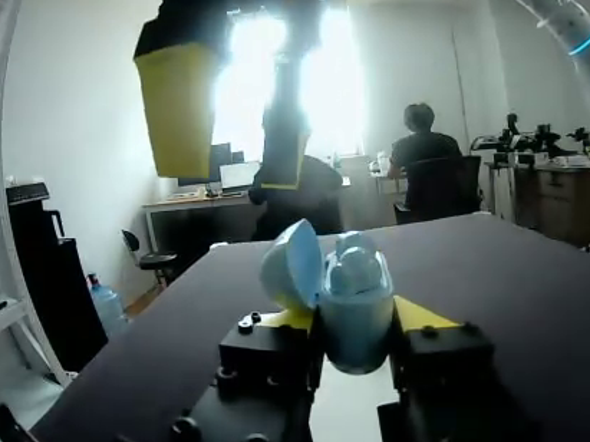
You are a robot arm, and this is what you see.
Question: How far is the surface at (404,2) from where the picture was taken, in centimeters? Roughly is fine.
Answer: Approximately 225 centimeters.

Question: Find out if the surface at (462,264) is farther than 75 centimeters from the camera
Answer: no

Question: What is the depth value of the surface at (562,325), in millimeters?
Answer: Depth: 193 millimeters.

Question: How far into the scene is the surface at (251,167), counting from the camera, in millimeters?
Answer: Approximately 2282 millimeters.

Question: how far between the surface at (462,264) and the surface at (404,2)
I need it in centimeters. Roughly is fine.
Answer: Somewhere around 299 centimeters.

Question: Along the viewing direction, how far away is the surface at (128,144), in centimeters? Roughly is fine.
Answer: The depth is 215 centimeters.

